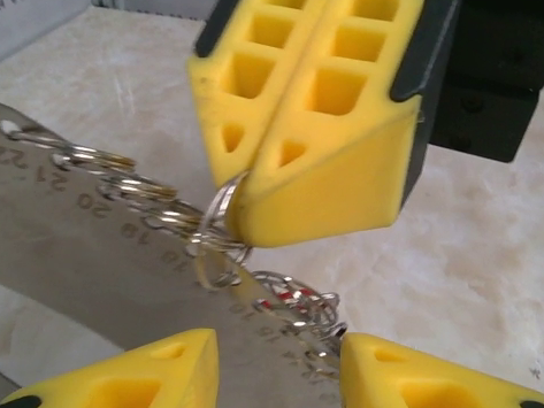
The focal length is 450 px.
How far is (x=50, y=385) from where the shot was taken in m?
0.07

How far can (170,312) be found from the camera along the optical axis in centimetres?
10.5

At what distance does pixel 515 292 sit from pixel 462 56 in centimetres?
22.6

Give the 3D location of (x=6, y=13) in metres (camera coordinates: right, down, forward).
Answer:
(-0.340, -0.244, 0.568)

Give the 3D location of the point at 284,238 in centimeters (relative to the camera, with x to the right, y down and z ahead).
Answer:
(0.3, 0.7, 9.1)

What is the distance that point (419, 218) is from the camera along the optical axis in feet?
1.14

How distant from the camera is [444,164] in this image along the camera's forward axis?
0.40 meters

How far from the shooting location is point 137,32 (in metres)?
0.60

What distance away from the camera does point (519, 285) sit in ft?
1.00

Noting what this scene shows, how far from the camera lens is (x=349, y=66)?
0.09 m

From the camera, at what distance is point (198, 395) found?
7.7 cm

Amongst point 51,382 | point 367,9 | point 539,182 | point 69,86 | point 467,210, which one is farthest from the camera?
point 69,86

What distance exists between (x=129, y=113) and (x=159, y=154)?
0.08 m

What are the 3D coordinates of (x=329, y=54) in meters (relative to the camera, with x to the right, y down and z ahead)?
(0.012, -0.031, 0.091)

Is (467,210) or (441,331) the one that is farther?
(467,210)

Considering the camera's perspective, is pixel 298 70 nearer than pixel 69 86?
Yes

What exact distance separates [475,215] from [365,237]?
0.10m

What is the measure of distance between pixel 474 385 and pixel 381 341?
1.9 cm

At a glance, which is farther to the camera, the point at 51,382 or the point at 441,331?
the point at 441,331

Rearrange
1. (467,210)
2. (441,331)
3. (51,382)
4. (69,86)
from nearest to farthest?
(51,382)
(441,331)
(467,210)
(69,86)

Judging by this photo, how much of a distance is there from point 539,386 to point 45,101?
48.5 cm

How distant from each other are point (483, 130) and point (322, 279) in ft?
0.61

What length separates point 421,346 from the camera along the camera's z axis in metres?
0.27
